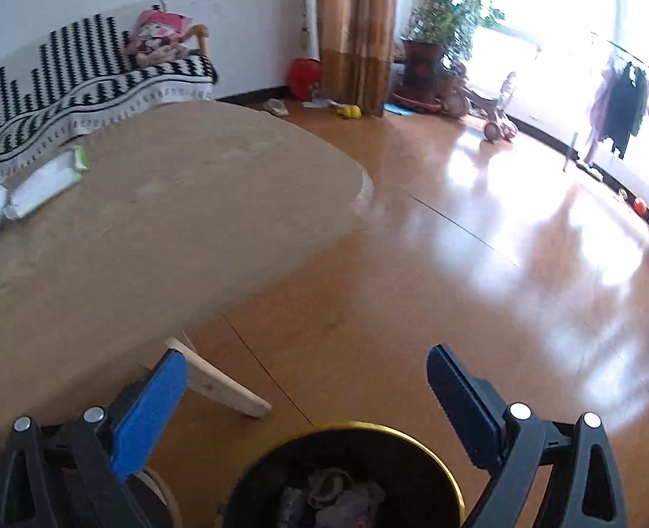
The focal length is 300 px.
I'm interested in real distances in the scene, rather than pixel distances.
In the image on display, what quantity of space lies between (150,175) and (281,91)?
224.5 cm

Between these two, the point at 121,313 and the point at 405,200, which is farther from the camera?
the point at 405,200

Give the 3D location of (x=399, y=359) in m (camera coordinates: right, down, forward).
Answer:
(0.167, 0.210, 0.620)

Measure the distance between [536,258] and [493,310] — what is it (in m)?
0.41

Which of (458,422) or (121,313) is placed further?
(121,313)

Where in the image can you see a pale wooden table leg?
(220, 388)

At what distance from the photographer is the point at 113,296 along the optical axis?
0.14m

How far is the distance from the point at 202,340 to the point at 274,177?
504 millimetres

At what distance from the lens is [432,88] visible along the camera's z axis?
1974 mm

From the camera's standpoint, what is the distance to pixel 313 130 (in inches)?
61.67

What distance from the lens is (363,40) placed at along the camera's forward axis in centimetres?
152.9

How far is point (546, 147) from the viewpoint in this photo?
6.831 feet

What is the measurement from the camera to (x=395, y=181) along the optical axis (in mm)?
1193

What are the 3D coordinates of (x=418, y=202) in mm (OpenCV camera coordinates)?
(364, -237, 1092)

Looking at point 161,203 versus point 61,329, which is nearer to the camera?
point 61,329

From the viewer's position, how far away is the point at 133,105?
0.84 metres

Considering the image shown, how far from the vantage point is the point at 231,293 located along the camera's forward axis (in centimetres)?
15.5

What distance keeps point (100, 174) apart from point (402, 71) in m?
2.43

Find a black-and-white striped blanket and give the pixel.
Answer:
(41, 83)
